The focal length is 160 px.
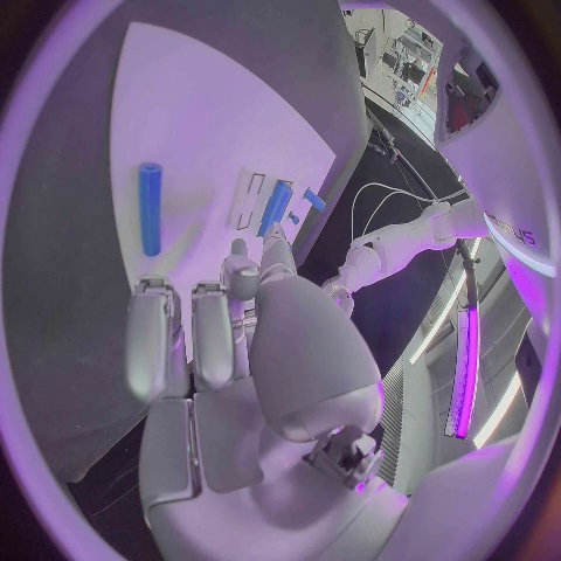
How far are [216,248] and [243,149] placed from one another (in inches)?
3.61

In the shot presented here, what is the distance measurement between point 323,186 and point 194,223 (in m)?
0.327

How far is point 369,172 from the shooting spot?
22.97 inches

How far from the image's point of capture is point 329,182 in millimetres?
368

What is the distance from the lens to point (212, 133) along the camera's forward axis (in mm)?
90

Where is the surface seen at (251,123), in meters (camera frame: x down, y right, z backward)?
(-0.108, -0.019, -0.109)

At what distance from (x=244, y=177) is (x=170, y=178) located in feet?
0.248

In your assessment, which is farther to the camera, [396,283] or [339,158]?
[396,283]

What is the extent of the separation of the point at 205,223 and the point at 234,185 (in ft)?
0.133

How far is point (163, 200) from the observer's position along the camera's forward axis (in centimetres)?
9.0

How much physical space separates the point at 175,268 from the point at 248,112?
13.0 centimetres

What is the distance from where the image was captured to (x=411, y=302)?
81.4 cm

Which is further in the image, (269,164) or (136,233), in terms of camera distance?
(269,164)

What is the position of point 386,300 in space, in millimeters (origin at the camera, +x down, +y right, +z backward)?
(115, 742, -889)

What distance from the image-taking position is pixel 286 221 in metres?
0.286

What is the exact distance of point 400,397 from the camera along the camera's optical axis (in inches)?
49.55

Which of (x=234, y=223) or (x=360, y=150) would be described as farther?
(x=360, y=150)

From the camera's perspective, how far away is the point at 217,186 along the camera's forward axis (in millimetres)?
124

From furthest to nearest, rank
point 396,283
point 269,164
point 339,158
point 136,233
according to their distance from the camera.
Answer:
point 396,283
point 339,158
point 269,164
point 136,233

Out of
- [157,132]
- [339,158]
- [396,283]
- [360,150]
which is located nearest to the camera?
[157,132]

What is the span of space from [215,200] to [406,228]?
493 millimetres

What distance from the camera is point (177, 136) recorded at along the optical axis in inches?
2.83

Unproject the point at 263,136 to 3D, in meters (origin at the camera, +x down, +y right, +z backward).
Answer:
(-0.111, -0.011, -0.128)
